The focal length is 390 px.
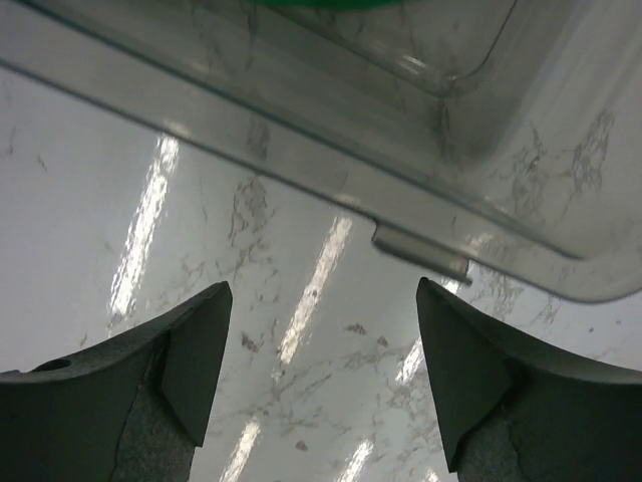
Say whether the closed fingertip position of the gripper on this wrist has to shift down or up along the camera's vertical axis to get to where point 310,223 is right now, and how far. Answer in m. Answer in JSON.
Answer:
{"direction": "up", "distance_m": 0.029}

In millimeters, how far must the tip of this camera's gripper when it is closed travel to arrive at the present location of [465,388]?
66

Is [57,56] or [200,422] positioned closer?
[200,422]

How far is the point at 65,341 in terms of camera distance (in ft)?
0.667

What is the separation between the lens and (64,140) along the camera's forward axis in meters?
0.174

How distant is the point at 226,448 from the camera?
0.806ft

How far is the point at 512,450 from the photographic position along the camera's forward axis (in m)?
0.074

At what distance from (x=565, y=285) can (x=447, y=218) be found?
0.339 ft

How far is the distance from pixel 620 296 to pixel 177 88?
307 millimetres

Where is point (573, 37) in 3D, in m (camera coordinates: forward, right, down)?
(0.204, 0.129, -0.107)

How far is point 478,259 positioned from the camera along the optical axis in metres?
0.237

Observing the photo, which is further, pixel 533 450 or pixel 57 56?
pixel 57 56

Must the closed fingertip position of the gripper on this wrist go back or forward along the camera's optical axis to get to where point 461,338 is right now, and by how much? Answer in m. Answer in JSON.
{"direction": "back", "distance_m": 0.050}

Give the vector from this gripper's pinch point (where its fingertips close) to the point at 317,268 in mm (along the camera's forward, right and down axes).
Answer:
(69, -3, -4)

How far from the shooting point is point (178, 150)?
7.27 inches

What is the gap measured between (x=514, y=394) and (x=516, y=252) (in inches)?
7.45

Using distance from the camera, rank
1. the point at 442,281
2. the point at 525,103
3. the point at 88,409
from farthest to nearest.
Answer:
1. the point at 442,281
2. the point at 525,103
3. the point at 88,409

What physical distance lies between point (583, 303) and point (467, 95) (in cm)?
16.8

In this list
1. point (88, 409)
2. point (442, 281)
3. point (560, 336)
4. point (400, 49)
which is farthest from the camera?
point (560, 336)

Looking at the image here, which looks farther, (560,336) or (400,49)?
(560,336)

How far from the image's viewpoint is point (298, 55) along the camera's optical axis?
7.15 inches

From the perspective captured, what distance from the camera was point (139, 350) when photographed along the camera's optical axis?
8.3 cm

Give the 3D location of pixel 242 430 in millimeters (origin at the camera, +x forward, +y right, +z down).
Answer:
(243, -53, 117)

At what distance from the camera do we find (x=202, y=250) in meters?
0.202

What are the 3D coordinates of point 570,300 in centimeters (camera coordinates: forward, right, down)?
(26.2, 16.4, 3.9)

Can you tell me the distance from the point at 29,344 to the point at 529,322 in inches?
11.60

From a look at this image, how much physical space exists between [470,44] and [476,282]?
134 mm
